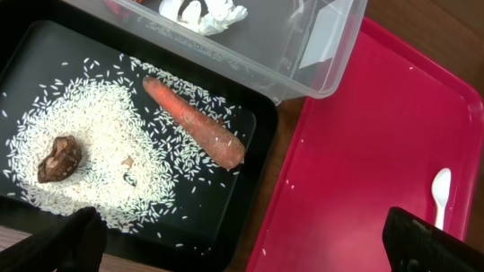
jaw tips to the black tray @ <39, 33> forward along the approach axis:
22 centimeters
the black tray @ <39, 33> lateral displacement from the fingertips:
20 centimeters to the left
